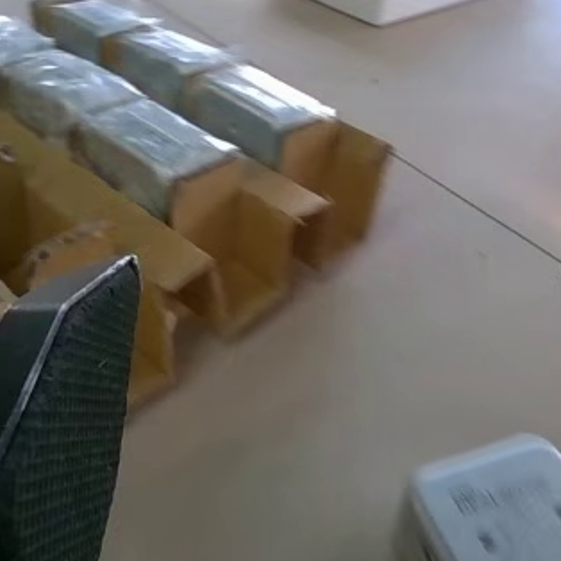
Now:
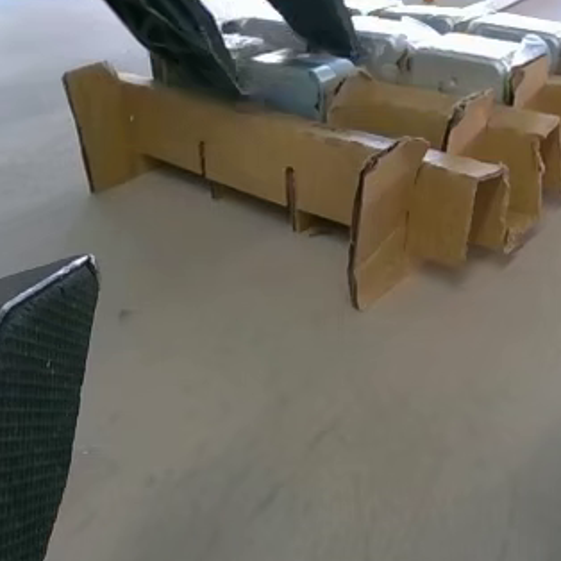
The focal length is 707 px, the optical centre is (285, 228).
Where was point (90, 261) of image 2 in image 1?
on the gripper
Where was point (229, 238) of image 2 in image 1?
out of view
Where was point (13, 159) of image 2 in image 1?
out of view
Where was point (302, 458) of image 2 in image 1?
out of view
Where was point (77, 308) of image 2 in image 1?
on the gripper
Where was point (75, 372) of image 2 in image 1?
on the gripper
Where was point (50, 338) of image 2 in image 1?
on the gripper
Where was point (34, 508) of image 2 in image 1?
on the gripper
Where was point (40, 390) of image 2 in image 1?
on the gripper
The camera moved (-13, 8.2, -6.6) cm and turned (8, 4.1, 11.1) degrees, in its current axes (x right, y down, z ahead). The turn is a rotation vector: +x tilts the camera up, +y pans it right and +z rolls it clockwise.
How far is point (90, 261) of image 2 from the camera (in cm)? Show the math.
In image 1: it moves with the camera, so can't triangulate
Depth ≈ 9.7 cm
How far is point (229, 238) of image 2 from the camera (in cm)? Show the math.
In image 1: out of view, so can't triangulate
Depth ≈ 25.2 cm
